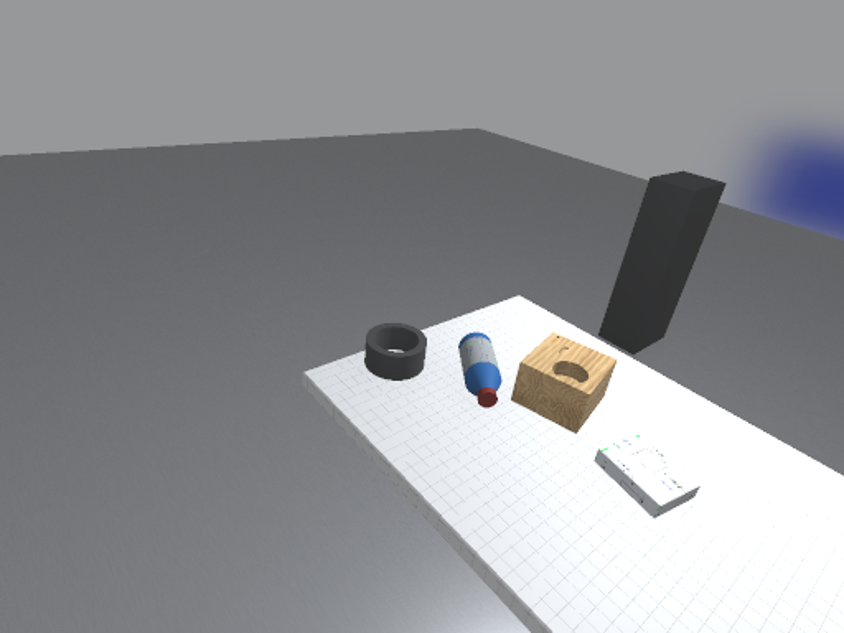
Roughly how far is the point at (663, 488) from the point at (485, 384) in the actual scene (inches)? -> 11 in
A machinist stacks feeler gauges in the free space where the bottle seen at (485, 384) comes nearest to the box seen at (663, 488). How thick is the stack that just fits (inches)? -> 6 in
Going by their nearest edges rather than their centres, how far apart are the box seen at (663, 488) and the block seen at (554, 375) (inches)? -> 2 in
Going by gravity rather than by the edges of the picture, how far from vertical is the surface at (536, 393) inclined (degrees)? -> 0 deg
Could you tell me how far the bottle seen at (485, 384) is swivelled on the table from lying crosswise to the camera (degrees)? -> 88 deg
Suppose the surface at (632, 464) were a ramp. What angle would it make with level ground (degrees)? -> 1 deg
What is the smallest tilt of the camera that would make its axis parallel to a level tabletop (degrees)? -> 30 deg
